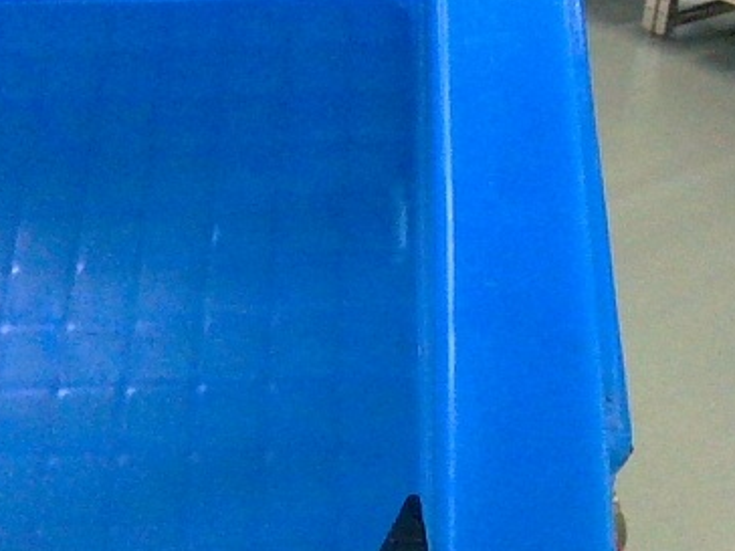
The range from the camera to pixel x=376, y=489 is 22 cm.
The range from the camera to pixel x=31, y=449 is 24 cm.
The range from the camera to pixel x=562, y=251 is 8 cm.
